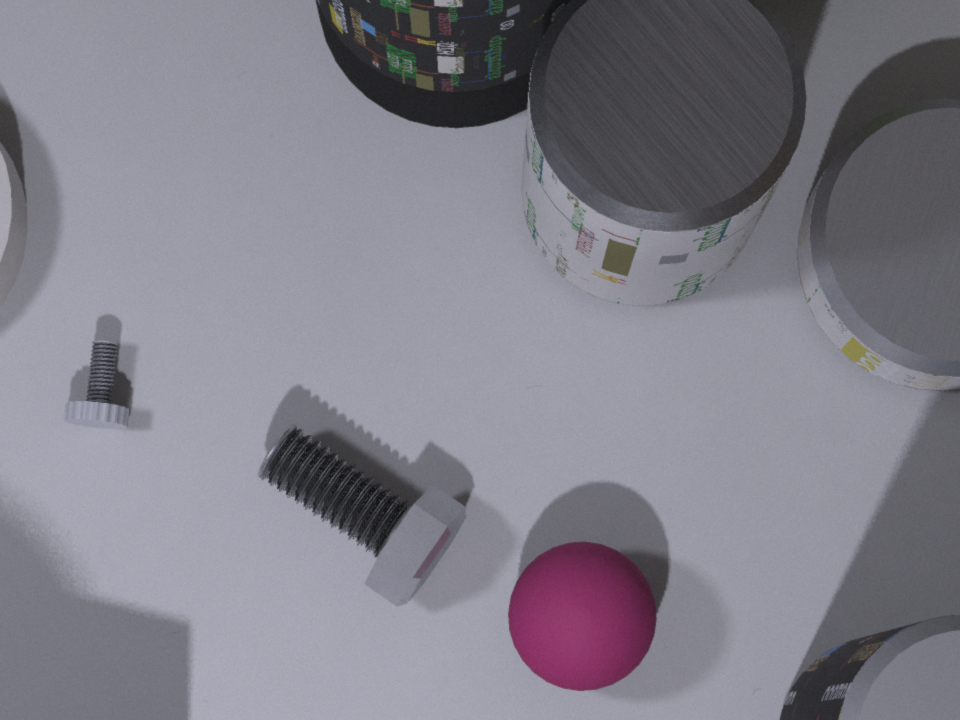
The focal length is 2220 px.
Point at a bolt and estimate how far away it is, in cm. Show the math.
Position in the image: (367, 513)
Edges: (271, 447), (438, 561)
Size in the image = √((438 - 271)² + (561 - 447)²) = 202 px
Actual size ≈ 6.0 cm
Distance from the camera = focal length × actual size / size in the image = 2220 × 6.0 / 202 = 65.9 cm
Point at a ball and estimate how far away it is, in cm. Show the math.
Position in the image: (582, 616)
Edges: (520, 575), (643, 657)
Size in the image = √((643 - 520)² + (657 - 575)²) = 148 px
Actual size ≈ 4.3 cm
Distance from the camera = focal length × actual size / size in the image = 2220 × 4.3 / 148 = 64.5 cm
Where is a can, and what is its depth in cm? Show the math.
Position in the image: (657, 141)
Edges: (524, 153), (794, 153)
Size in the image = 794 - 524 = 270 px
Actual size ≈ 7.6 cm
Distance from the camera = focal length × actual size / size in the image = 2220 × 7.6 / 270 = 62.5 cm
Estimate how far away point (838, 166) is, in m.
0.66
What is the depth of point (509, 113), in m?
0.70
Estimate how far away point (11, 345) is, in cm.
68.8
